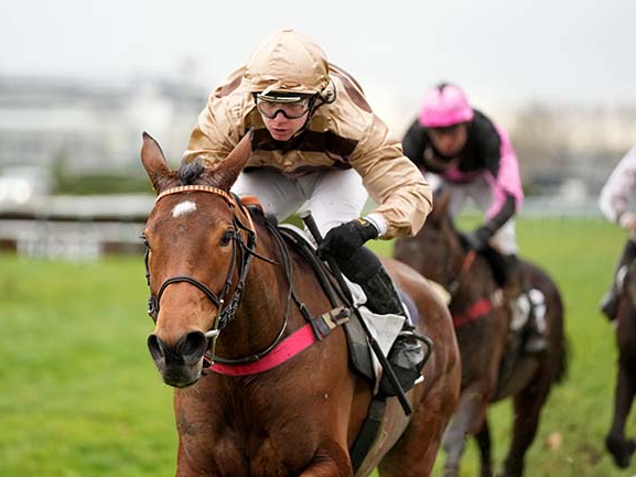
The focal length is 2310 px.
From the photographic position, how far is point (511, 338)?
15669mm

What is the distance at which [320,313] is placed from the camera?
8414 mm

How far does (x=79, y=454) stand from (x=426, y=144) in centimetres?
324

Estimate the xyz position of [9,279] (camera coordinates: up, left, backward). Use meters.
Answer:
(-0.61, 4.59, -34.36)

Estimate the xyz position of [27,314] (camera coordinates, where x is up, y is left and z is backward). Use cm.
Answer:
(-95, 363, -2875)

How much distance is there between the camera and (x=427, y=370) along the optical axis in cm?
1027

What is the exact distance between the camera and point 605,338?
87.8ft

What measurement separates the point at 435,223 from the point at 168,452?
10.4 feet

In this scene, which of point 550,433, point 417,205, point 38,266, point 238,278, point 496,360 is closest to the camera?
point 238,278

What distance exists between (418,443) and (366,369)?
1754 millimetres

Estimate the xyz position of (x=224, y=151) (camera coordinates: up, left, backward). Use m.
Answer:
(0.32, 0.34, -8.48)

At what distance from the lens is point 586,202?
79.5m

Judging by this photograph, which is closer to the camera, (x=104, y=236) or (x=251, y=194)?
(x=251, y=194)

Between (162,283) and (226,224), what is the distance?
0.43 m

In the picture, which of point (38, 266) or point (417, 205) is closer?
point (417, 205)

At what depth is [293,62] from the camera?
7965 mm

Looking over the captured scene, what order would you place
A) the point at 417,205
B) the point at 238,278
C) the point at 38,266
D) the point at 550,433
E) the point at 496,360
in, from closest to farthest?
the point at 238,278, the point at 417,205, the point at 496,360, the point at 550,433, the point at 38,266

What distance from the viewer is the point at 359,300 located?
895 centimetres

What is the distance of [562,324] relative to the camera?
17.5 m

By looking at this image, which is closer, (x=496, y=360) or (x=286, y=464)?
(x=286, y=464)

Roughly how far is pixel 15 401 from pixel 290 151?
11.3m

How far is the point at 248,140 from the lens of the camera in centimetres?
734

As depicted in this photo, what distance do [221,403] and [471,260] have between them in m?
7.30
